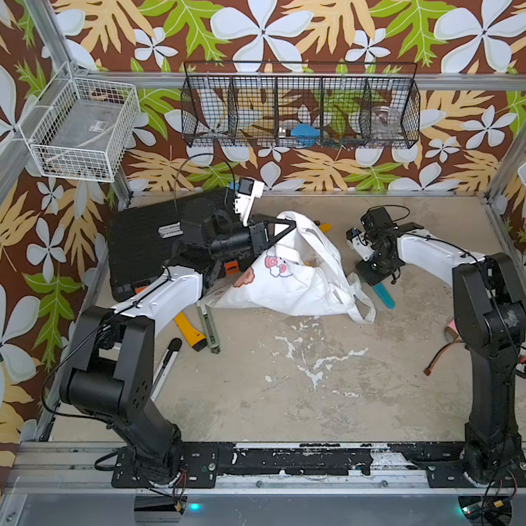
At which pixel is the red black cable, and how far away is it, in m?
(441, 350), 0.910 m
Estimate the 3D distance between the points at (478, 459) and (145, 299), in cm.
61.8
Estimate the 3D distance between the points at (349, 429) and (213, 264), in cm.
45.4
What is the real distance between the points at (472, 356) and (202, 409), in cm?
56.1
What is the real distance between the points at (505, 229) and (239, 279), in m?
0.87
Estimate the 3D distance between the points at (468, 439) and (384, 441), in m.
0.17
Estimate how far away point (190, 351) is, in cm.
90.4
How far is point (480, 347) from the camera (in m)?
0.57
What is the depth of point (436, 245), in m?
0.68
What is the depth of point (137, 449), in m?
0.61
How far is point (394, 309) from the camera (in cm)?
99.2
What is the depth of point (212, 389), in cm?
86.9
